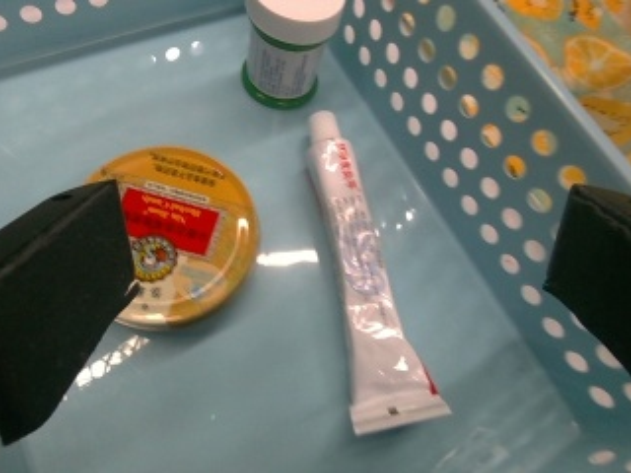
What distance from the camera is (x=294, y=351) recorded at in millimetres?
170

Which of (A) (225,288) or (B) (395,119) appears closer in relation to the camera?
(A) (225,288)

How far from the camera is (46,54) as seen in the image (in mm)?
201

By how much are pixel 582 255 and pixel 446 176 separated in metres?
0.126

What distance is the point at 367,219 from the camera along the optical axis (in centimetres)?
17.5

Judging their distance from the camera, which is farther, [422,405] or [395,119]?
[395,119]

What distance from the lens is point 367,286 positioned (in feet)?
0.543

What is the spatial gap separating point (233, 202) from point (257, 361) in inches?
2.47

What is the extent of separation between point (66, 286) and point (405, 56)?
16.7 cm

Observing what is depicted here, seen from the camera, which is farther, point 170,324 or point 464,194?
point 464,194

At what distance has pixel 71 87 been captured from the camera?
0.197 m

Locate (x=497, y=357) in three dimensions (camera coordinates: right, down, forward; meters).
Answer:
(0.078, 0.052, 0.184)

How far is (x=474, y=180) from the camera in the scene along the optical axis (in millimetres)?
178

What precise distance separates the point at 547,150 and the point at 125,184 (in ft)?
0.493

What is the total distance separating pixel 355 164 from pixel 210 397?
111mm

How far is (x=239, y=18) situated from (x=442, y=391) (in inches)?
8.34

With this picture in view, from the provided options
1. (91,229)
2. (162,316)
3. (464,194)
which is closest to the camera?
(91,229)

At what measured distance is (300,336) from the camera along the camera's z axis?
0.173 m

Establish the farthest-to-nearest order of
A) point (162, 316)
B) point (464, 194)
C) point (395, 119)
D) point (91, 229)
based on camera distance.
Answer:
point (395, 119) → point (464, 194) → point (162, 316) → point (91, 229)

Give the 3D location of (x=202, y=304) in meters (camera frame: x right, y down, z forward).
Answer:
(-0.039, 0.024, 0.147)

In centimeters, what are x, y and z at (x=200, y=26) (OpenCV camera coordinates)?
(-6.1, -11.1, 22.4)

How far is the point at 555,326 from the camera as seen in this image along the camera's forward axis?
0.554ft

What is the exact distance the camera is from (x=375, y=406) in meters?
0.155
